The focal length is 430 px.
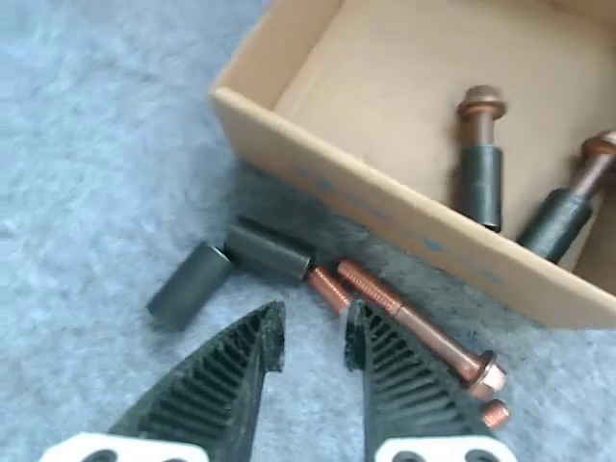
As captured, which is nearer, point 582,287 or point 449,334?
point 582,287

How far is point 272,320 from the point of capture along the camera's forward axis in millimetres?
113

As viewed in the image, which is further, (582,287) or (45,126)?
(45,126)

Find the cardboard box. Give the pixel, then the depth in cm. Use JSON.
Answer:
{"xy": [385, 217], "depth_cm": 16.0}

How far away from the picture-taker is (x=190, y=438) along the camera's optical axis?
0.254 ft

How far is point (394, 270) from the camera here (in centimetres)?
18.4

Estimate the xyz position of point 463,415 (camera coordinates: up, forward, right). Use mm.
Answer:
(-34, 81, 27)

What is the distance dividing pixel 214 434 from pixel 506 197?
0.512 feet

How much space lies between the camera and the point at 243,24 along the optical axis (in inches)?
8.51

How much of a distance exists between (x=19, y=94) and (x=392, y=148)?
178mm

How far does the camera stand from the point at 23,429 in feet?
0.56

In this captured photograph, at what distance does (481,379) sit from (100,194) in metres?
0.17

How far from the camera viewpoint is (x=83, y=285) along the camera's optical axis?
7.19 inches

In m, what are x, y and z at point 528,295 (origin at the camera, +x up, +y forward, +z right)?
(-0.023, 0.154, 0.074)

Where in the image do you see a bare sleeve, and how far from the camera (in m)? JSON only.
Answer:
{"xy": [188, 283], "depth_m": 0.169}

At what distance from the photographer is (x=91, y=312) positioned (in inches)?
7.09

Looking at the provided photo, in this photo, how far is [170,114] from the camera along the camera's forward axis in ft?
0.67

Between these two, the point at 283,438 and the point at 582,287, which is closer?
the point at 582,287

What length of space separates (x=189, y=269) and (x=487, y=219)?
0.388ft

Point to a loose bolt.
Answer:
(414, 322)
